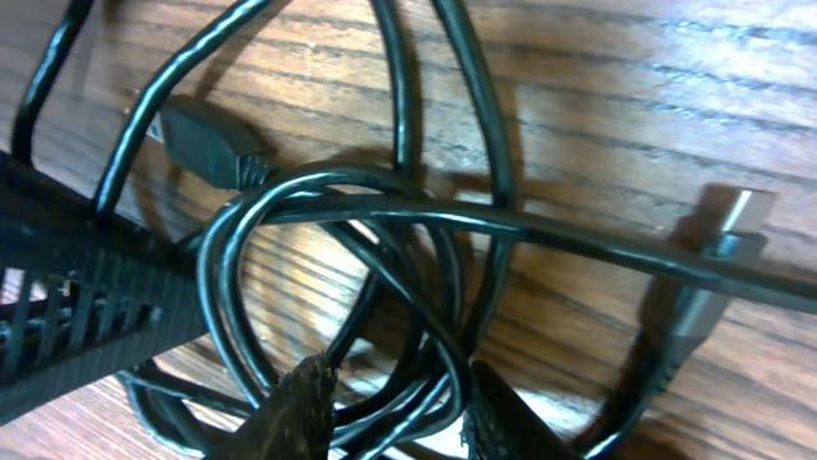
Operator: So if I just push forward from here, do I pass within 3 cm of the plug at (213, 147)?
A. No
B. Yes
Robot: A
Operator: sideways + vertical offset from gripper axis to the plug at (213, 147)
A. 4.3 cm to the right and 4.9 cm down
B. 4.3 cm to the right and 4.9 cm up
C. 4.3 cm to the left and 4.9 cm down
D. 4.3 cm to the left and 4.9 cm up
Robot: D
